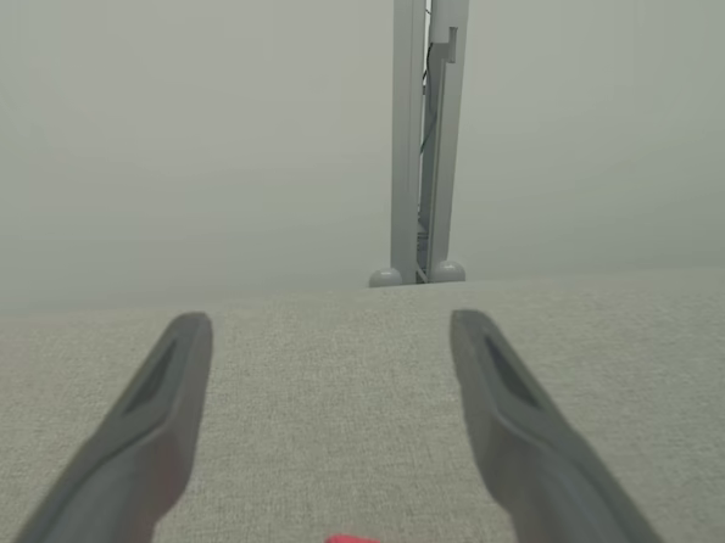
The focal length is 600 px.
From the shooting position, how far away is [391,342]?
338 mm

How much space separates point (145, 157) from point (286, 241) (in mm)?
176

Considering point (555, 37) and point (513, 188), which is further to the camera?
point (513, 188)

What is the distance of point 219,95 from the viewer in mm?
603

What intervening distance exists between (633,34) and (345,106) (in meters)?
0.302

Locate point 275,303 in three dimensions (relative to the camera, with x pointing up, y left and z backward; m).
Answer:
(-0.021, 0.057, -0.392)

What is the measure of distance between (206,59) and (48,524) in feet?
1.927

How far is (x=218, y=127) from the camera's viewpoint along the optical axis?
2.022 feet

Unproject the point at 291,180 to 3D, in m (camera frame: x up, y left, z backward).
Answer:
(0.100, 0.077, -0.651)

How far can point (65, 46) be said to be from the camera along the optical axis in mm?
567

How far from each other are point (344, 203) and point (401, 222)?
0.232ft

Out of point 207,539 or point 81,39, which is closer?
point 207,539

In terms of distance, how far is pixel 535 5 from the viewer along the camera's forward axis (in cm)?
60.2

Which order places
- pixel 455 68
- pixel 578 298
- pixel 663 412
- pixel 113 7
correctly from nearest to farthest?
1. pixel 663 412
2. pixel 578 298
3. pixel 113 7
4. pixel 455 68

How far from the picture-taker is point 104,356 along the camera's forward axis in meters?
0.336

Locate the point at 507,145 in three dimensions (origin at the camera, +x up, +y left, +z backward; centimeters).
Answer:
(14.0, -15.9, -66.7)

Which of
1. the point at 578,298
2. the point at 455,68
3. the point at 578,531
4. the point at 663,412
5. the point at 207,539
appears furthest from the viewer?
the point at 455,68

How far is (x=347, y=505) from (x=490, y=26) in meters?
0.526

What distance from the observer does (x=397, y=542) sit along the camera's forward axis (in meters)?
0.212

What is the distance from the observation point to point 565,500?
2.69 inches

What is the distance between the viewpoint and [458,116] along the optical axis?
0.649 m

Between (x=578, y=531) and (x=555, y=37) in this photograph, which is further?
(x=555, y=37)

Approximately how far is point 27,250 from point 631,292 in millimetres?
614
